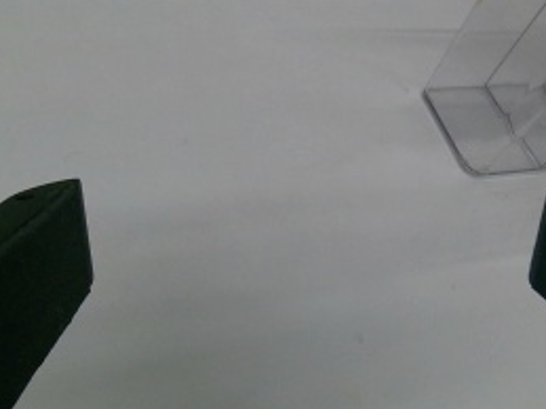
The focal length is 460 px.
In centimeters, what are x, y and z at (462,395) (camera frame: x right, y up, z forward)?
(6.6, -6.7, 16.0)

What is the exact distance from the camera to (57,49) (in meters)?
0.212

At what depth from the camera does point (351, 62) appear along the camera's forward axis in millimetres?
248

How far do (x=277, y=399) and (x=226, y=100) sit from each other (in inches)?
5.20

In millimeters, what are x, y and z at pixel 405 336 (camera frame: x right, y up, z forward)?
(49, -48, 168)

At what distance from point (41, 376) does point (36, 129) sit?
98mm

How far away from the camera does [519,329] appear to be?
0.582 ft

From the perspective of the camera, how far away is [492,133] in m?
0.204

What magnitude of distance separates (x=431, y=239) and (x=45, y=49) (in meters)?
0.193

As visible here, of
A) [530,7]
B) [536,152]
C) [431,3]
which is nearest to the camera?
[530,7]

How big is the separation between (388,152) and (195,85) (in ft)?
0.319

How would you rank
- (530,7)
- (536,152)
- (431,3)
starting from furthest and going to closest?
(431,3) → (536,152) → (530,7)

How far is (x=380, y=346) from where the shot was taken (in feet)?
0.537

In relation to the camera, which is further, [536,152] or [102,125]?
[536,152]

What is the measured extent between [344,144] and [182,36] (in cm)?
10.1

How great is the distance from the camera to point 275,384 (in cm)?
15.0

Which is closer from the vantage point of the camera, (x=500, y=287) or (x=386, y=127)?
(x=500, y=287)

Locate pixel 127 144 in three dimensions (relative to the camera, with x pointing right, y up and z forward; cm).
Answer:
(-6.0, 2.5, 19.0)

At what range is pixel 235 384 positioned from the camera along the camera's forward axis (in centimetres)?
14.8

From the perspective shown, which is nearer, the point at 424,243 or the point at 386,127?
the point at 424,243

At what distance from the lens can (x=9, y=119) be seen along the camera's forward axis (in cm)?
18.6

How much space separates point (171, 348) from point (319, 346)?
50 mm

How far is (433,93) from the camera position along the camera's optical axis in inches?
9.58
